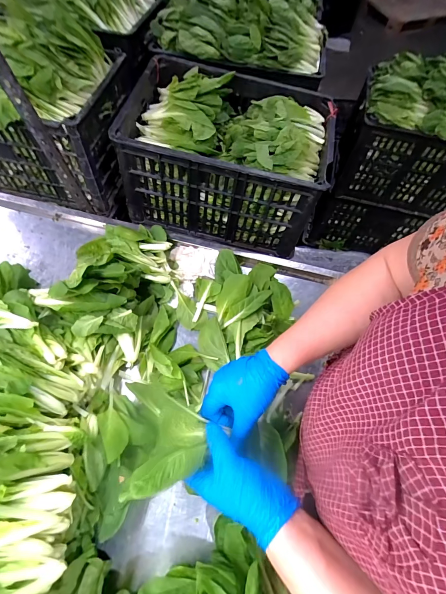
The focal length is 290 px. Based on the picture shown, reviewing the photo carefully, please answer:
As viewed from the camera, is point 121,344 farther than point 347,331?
Yes

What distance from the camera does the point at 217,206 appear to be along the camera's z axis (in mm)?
715

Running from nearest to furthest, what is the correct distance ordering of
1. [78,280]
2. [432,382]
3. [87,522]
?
[432,382] → [87,522] → [78,280]

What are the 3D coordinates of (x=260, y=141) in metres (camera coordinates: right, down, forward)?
(0.080, -0.336, 0.629)

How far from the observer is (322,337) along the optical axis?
1.278 ft

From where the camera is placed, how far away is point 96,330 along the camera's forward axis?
0.505m

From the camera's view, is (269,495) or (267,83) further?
(267,83)

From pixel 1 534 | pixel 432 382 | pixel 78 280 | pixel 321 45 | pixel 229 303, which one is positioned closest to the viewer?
pixel 432 382

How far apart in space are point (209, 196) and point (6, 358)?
51.1 cm

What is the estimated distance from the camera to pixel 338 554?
0.927 feet

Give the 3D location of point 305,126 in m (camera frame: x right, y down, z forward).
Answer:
(0.188, -0.391, 0.669)

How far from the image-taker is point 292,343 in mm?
391

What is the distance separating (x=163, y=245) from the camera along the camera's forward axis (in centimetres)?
59.1

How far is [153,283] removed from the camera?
605 mm

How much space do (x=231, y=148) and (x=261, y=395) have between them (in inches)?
22.29

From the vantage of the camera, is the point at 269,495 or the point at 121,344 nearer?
the point at 269,495

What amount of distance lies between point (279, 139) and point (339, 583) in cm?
67.5

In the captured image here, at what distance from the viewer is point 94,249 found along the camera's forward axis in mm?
562

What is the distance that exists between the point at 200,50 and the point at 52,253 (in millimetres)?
583

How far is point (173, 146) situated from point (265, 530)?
0.701 meters

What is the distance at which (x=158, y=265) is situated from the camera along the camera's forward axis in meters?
0.611

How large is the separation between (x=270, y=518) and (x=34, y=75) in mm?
837

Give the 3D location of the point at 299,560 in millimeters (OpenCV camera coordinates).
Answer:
(72, 248, 275)
